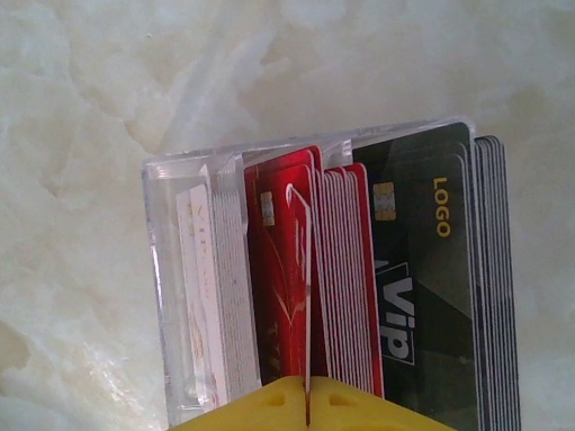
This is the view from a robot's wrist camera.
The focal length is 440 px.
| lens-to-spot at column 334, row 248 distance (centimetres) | 11.9 |
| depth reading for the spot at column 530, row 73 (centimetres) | 17.5 |
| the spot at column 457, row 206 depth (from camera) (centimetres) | 10.8 |
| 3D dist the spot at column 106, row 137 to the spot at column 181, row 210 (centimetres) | 5.4 |
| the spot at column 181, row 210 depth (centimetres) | 17.2 |
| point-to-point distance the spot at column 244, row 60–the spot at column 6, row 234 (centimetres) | 13.1 |
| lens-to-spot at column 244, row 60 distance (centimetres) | 18.7 |
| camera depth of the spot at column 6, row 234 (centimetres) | 19.9 |
